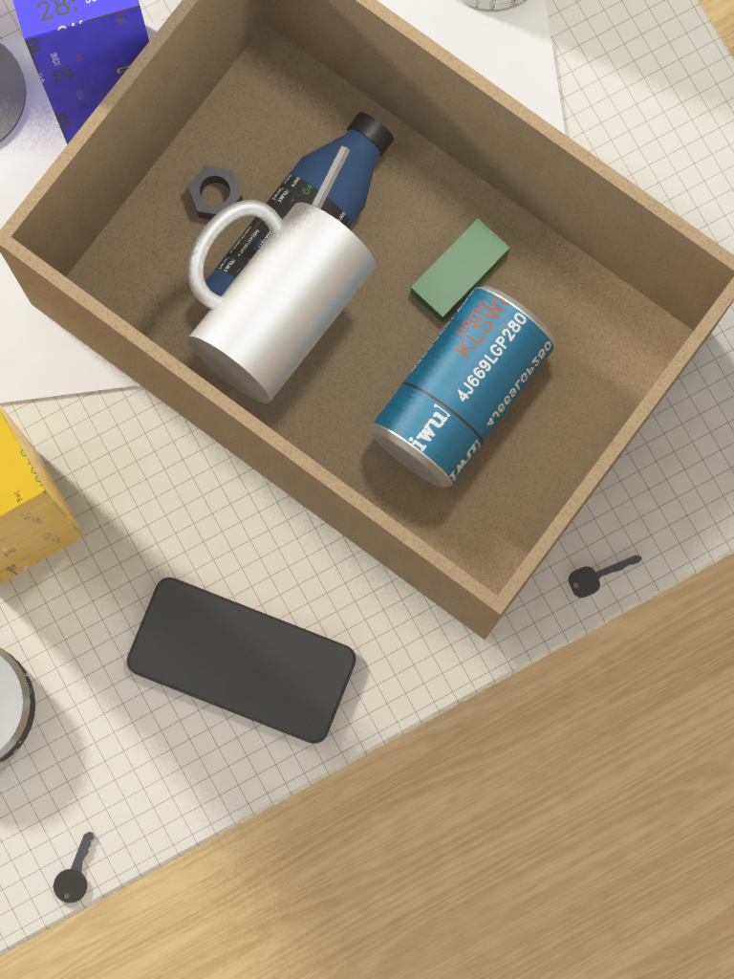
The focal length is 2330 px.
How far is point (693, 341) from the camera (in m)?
1.401
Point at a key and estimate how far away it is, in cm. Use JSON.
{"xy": [74, 875], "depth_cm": 151.7}
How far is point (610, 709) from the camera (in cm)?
214.7
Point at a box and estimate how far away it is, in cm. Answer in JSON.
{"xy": [80, 51], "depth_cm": 142.9}
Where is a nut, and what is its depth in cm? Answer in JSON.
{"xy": [210, 178], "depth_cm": 157.4}
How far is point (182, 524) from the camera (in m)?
1.556
